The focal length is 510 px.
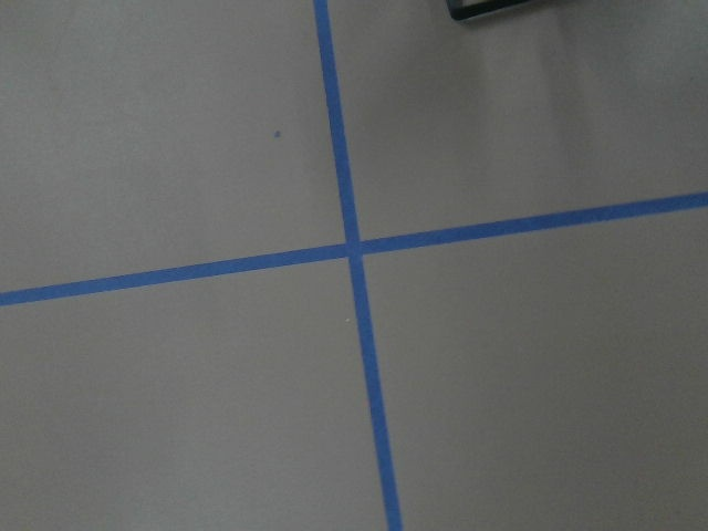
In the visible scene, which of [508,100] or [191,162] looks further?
[191,162]

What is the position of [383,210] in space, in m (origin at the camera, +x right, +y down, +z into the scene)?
(0.020, -0.039, 0.356)

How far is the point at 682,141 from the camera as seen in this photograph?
33.5 centimetres

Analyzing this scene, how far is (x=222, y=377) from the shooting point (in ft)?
1.185

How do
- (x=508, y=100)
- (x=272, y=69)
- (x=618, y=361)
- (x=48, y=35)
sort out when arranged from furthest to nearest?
(x=48, y=35), (x=272, y=69), (x=508, y=100), (x=618, y=361)

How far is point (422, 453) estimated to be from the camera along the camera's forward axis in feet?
1.114

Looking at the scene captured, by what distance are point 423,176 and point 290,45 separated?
0.456 feet

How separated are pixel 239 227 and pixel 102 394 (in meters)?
0.157

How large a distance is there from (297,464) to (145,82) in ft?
0.989

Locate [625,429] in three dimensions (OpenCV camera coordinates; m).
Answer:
(0.172, 0.103, 0.324)

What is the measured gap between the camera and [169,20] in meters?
0.391

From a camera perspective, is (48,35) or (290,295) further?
(48,35)

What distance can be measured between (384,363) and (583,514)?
15.6 cm

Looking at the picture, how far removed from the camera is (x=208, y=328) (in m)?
0.365

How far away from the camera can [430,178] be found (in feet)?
1.162

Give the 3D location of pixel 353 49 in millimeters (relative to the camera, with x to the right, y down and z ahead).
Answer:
(0, -157, 370)

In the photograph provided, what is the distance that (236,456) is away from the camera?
35.5 centimetres

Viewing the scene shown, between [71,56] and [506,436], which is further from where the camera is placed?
[71,56]

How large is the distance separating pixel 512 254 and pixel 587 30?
16.3cm

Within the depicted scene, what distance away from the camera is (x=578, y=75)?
34.7 centimetres

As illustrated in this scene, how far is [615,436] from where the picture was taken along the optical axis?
1.066ft

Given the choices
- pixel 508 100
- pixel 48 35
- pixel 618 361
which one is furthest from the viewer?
pixel 48 35

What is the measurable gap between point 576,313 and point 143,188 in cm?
31.8
